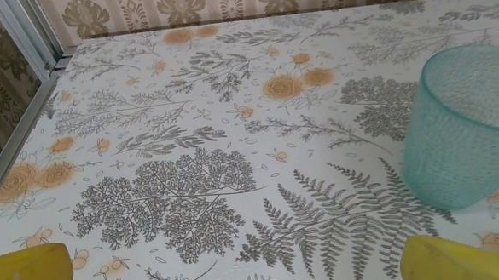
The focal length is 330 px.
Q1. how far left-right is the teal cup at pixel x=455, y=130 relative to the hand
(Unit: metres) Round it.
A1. 0.12 meters to the right

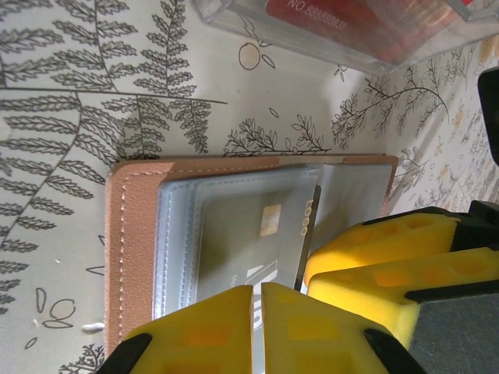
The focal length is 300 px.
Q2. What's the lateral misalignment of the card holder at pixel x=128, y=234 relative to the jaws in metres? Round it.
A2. 0.03 meters to the left

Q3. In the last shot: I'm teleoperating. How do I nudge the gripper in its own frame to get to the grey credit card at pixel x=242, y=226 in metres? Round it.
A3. 0.01 meters to the left / 0.01 meters up / 0.02 meters forward

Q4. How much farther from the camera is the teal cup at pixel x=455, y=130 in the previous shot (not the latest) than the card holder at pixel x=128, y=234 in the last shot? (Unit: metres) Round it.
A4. 0.10 meters

